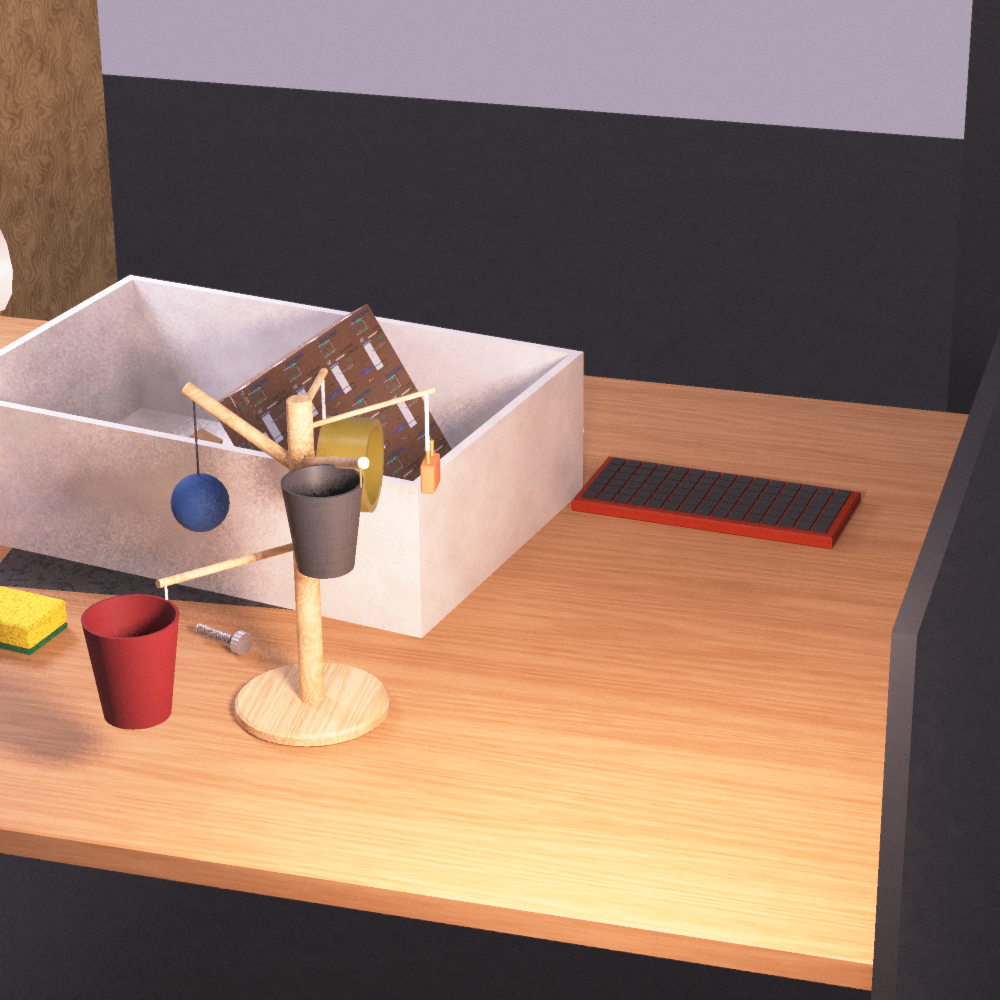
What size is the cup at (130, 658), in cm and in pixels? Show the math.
Real size ≈ 12.4 cm
Opposite edges: (130, 594), (130, 729)
Apparent size = 729 - 594 = 135 px
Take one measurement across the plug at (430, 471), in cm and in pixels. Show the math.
Real size ≈ 5.1 cm
Opposite edges: (430, 440), (430, 493)
Apparent size = 493 - 440 = 53 px
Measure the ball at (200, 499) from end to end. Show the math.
Real size ≈ 5.6 cm
Opposite edges: (200, 473), (200, 531)
Apparent size = 531 - 473 = 58 px
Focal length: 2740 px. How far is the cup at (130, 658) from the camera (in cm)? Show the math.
Distance = focal length × real size / apparent size = 2740 × 12.4 / 135 = 251.7 cm
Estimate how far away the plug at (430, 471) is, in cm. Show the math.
Distance = focal length × real size / apparent size = 2740 × 5.1 / 53 = 263.7 cm
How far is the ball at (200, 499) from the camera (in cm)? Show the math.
Distance = focal length × real size / apparent size = 2740 × 5.6 / 58 = 264.6 cm
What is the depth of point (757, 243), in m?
6.49
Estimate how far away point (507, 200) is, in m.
6.80
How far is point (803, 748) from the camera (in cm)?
260.0
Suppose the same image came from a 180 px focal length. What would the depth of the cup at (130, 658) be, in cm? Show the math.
Distance = focal length × real size / apparent size = 180 × 12.4 / 135 = 16.5 cm
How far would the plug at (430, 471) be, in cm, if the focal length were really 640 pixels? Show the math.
Distance = focal length × real size / apparent size = 640 × 5.1 / 53 = 61.6 cm
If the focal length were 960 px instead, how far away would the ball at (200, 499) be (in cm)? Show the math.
Distance = focal length × real size / apparent size = 960 × 5.6 / 58 = 92.7 cm
